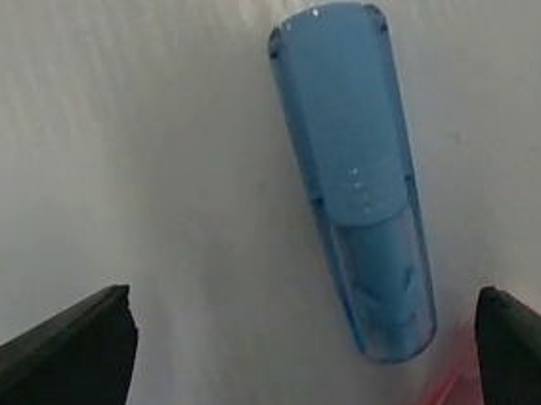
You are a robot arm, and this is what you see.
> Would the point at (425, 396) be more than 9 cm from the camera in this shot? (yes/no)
yes
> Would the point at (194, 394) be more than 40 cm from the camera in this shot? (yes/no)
no
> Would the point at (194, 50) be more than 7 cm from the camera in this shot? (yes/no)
yes
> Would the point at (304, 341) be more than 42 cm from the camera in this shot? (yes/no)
no
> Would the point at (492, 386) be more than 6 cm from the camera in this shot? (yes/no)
yes
